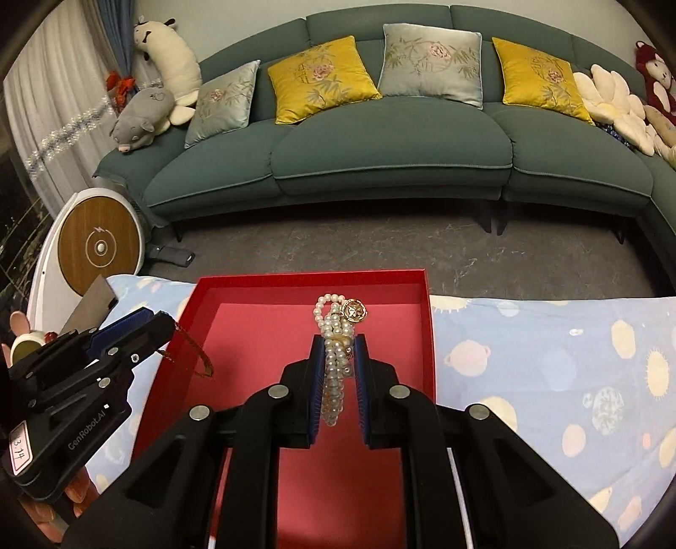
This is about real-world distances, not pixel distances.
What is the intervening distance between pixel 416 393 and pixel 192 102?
1.610m

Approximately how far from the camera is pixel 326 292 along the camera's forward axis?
0.823 ft

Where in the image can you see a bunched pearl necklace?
(336, 372)

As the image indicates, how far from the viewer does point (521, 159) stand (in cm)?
52.0

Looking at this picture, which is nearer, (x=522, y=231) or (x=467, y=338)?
(x=467, y=338)

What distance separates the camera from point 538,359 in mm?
174

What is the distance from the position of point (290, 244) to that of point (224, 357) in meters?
0.767

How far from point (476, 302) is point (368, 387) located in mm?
192

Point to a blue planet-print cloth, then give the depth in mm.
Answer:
(549, 359), 169 mm

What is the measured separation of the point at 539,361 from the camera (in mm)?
172

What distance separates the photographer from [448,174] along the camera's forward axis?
0.606m

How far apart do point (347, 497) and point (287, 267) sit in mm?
805

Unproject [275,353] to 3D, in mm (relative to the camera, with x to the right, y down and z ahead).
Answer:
(-61, 78, 241)

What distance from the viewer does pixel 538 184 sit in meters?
0.534

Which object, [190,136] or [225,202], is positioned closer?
[225,202]

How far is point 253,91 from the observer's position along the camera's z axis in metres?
0.967

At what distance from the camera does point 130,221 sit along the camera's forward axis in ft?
2.951

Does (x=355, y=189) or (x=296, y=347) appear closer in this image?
(x=296, y=347)

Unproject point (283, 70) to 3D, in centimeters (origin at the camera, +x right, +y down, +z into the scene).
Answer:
(-23.7, -87.8, 85.1)
